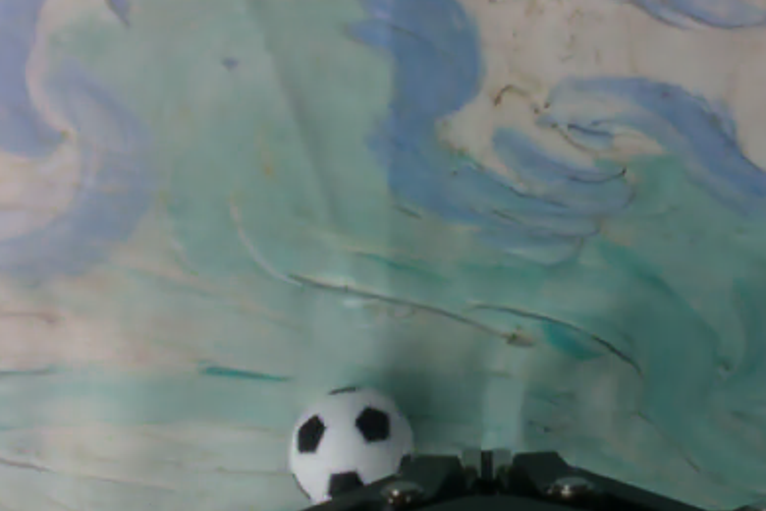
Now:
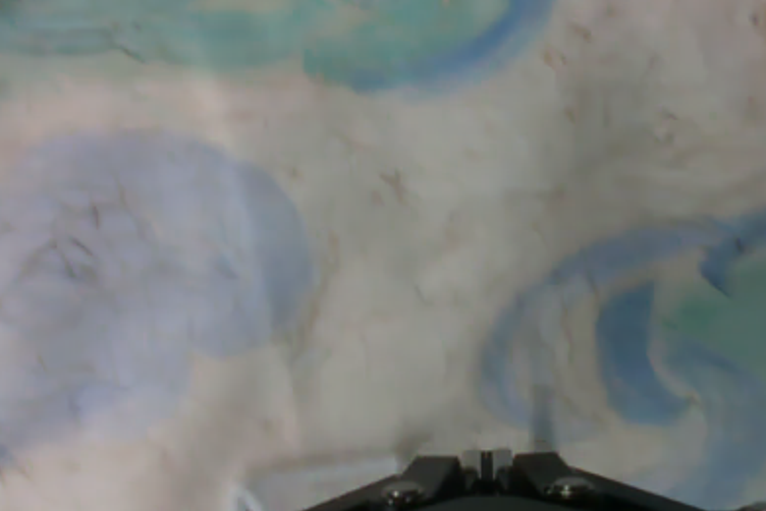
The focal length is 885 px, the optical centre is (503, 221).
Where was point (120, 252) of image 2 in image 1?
out of view
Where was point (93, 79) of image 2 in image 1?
out of view
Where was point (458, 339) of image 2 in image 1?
out of view
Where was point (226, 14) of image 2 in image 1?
out of view
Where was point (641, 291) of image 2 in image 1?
out of view
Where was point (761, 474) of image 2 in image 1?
[132, 238]
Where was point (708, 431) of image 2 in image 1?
[79, 175]
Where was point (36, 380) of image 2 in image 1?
out of view
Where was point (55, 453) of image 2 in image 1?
out of view
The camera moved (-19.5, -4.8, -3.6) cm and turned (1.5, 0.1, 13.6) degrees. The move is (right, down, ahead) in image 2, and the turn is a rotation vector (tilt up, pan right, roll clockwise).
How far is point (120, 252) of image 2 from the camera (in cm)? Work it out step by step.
Match in image 1: out of view, so can't triangulate
Depth by eye ≈ 28.9 cm
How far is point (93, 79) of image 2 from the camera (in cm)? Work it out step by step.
Match in image 1: out of view, so can't triangulate
Depth by eye ≈ 28.3 cm
